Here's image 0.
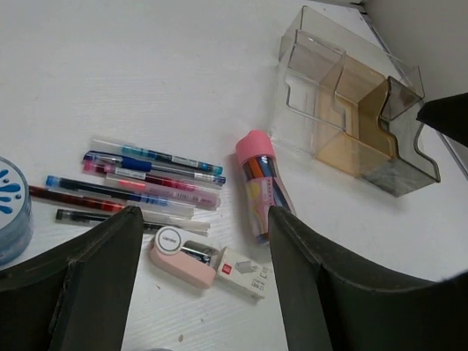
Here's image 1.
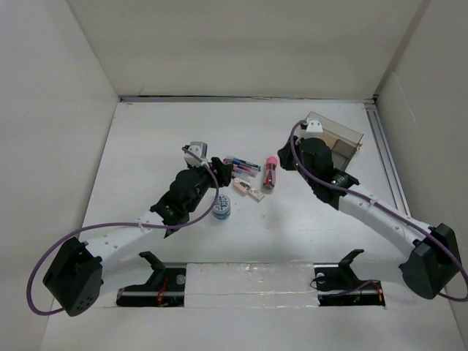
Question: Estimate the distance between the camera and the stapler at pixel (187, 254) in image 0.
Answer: 12 inches

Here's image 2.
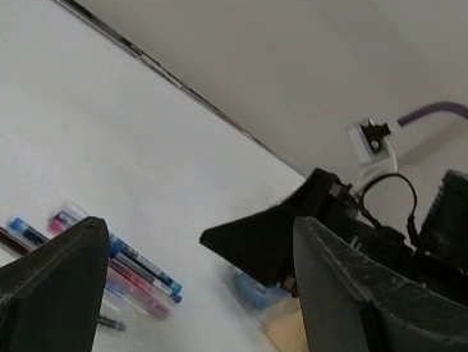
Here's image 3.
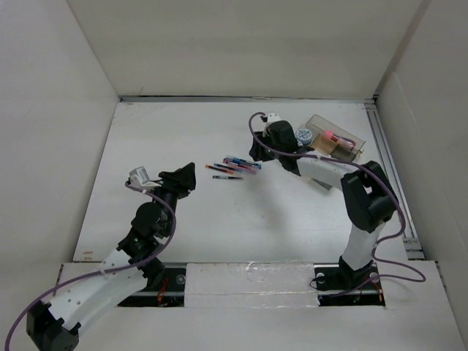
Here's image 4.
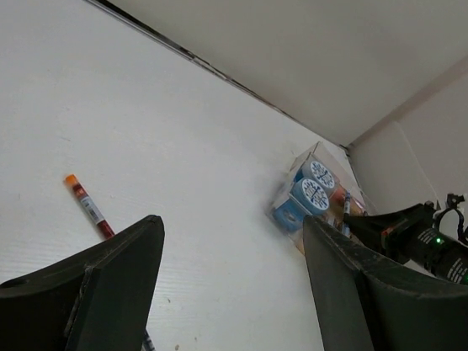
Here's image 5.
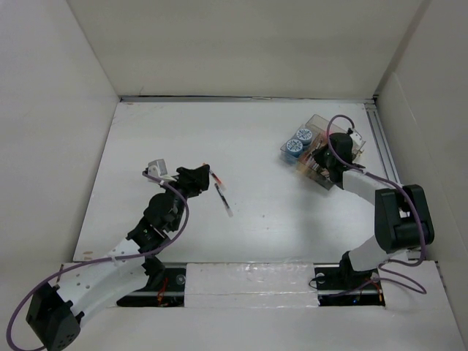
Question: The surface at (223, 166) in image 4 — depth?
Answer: 21 inches

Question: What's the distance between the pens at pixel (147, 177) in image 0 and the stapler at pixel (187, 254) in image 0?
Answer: 3 inches

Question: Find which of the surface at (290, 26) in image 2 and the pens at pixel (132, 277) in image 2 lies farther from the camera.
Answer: The surface at (290, 26) in image 2

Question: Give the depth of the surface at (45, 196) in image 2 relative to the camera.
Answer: 17 inches

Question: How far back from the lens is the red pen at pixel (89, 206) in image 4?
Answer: 13 inches

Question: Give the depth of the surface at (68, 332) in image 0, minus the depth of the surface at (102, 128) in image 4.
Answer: -13 inches

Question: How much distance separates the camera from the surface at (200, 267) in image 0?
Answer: 12 inches

